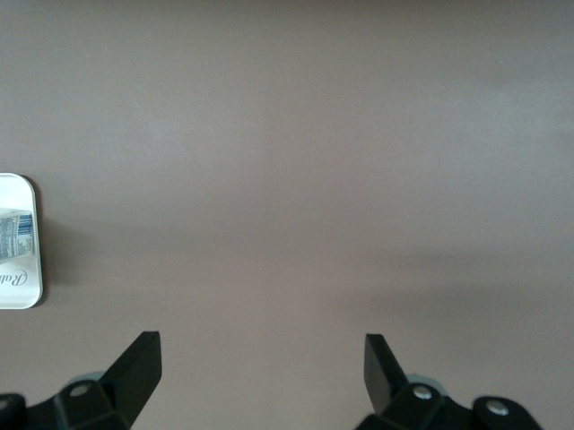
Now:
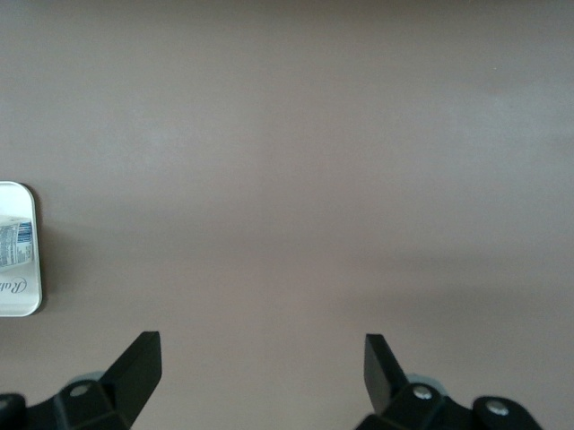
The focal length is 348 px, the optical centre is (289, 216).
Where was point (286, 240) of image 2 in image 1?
[288, 234]
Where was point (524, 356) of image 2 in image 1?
[526, 352]
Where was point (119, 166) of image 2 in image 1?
[121, 158]
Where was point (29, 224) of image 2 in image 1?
[29, 216]
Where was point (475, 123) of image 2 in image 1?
[480, 117]
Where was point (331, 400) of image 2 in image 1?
[332, 396]
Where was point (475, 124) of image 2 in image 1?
[480, 119]
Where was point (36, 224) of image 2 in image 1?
[36, 216]
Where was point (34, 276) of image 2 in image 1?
[35, 269]
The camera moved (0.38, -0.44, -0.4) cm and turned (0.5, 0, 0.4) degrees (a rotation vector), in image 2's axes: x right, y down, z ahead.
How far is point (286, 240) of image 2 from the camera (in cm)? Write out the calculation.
Match in image 1: (288, 234)
Lens distortion: small
Without the rotation = (288, 234) rotated by (-0.5, 0, -0.4) degrees = (288, 237)
Shift in y = 237 - 240 = -3 px, too small to triangulate
Depth ≈ 55.1 cm
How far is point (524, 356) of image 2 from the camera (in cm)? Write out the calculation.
Match in image 1: (526, 352)
Lens distortion: small
Without the rotation = (526, 352) rotated by (-0.5, 0, -0.4) degrees = (528, 354)
Shift in x = 528 - 524 = 4 px, too small to triangulate
Depth ≈ 56.2 cm
